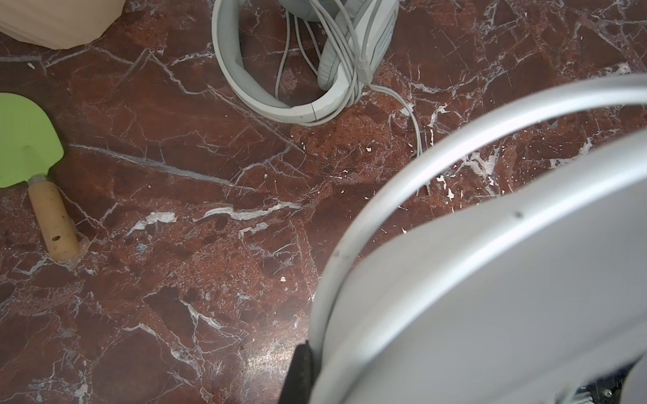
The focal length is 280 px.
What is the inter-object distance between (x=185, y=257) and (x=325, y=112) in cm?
22.4

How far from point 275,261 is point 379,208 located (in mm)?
285

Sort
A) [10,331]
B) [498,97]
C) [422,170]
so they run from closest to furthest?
[422,170] → [10,331] → [498,97]

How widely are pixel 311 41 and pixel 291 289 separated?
300 mm

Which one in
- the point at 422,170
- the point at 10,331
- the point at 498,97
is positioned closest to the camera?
the point at 422,170

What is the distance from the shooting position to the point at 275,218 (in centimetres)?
34.4

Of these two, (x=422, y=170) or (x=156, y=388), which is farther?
(x=156, y=388)

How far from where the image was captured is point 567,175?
46 millimetres

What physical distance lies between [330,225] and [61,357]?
0.318 metres

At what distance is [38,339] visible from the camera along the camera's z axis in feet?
0.960

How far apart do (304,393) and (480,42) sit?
497 mm

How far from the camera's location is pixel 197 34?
349 millimetres

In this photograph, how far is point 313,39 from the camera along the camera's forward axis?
14.59 inches

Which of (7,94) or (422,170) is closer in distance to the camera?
(422,170)

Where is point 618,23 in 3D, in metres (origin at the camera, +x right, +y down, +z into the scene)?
(0.484, -0.274, 0.465)

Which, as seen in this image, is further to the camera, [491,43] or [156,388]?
[491,43]

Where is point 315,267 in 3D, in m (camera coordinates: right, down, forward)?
(-0.010, 0.075, 0.347)

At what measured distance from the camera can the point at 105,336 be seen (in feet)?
0.994

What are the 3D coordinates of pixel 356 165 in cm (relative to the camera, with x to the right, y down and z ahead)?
(4.3, -4.4, 36.8)

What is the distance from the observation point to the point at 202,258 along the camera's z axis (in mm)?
326

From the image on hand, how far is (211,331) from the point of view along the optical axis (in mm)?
321

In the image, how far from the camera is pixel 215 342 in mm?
321

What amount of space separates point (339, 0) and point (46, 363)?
459mm
